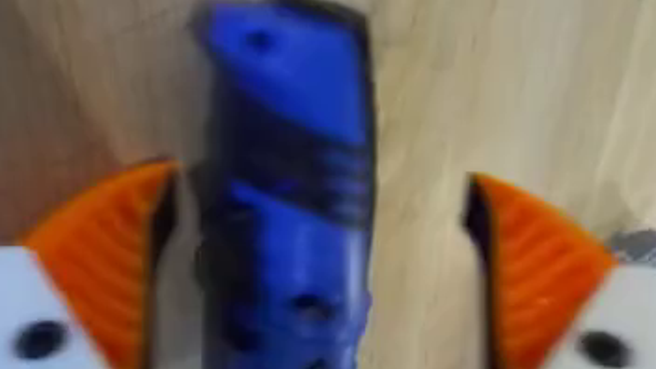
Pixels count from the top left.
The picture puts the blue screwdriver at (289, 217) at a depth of 0.168 metres.
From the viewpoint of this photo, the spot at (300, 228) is 0.169 metres away.
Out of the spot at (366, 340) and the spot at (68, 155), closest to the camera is the spot at (68, 155).
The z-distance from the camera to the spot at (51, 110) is 0.164 metres.
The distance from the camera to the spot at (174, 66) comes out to 0.182 metres.
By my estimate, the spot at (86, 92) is 0.168 metres from the camera.
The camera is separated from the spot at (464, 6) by 0.252 metres.
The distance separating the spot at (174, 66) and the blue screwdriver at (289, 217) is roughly 0.053 metres.
